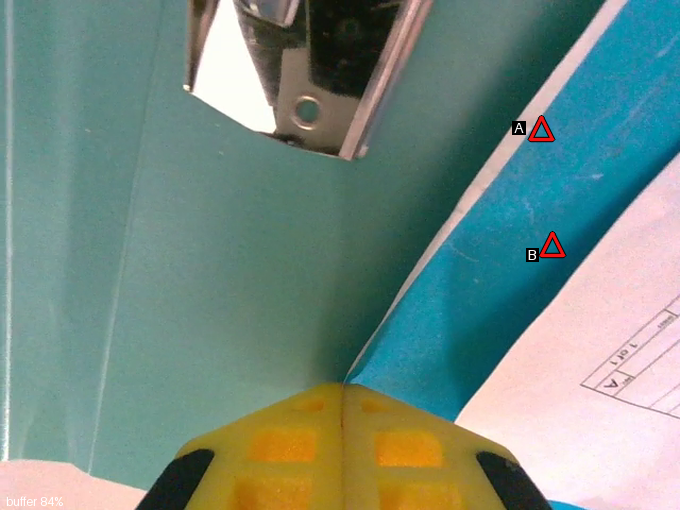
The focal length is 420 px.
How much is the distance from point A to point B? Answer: Around 1.0 inches, point to point.
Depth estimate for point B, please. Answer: 3.3 inches or so.
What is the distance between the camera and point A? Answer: 2.8 inches, roughly.
